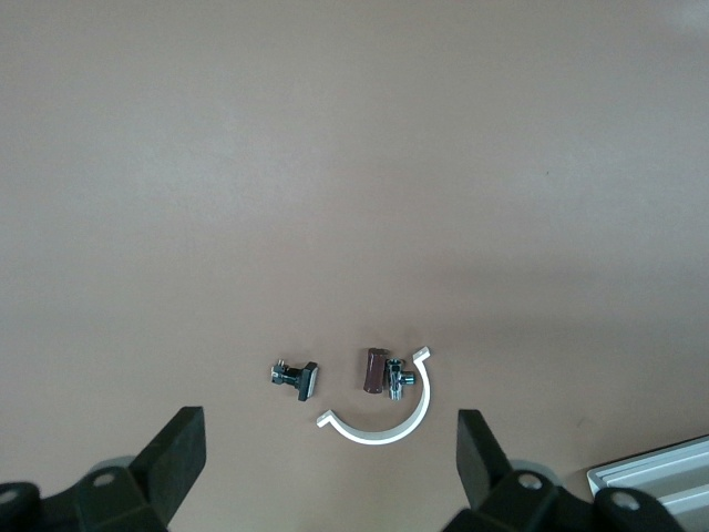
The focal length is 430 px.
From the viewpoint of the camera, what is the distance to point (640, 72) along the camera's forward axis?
59.1 cm

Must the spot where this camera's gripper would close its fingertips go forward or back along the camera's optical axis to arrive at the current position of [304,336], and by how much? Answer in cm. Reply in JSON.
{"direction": "forward", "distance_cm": 47.7}

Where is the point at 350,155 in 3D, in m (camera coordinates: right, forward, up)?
(-0.010, 0.607, 0.163)

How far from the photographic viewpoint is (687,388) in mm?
651

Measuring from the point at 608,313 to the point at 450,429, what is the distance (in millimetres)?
295

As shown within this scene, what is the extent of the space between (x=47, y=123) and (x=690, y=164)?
915 millimetres

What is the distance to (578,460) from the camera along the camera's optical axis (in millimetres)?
667

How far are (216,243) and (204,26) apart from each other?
0.30 metres

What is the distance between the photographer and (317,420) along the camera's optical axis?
0.64m

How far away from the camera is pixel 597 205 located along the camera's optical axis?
0.61m

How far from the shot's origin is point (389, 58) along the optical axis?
58.9 centimetres

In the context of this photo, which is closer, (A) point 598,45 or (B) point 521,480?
(B) point 521,480

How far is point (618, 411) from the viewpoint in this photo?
65.6cm

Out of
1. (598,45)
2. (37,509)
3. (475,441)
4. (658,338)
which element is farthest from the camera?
(658,338)

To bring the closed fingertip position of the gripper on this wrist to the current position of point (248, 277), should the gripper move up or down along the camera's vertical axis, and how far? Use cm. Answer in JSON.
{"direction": "up", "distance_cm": 5.2}

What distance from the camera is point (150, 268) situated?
62.8cm

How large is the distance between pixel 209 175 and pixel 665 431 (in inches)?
31.11

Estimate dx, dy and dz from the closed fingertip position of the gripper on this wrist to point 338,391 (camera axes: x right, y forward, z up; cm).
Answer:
(-1.9, 48.8, -12.1)

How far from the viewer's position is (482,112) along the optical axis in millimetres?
599

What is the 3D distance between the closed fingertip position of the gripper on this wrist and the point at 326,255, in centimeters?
47.0

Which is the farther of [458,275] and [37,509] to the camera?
[458,275]

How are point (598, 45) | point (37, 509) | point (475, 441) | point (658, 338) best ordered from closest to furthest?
1. point (37, 509)
2. point (475, 441)
3. point (598, 45)
4. point (658, 338)

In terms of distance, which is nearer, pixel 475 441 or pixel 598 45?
pixel 475 441

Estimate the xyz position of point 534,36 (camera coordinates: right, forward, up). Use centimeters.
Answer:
(24.3, 58.5, 32.3)

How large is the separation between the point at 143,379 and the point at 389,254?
41.9cm

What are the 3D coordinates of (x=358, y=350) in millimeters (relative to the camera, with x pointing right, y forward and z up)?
(1, 643, -119)

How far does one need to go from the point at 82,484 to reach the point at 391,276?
0.54m
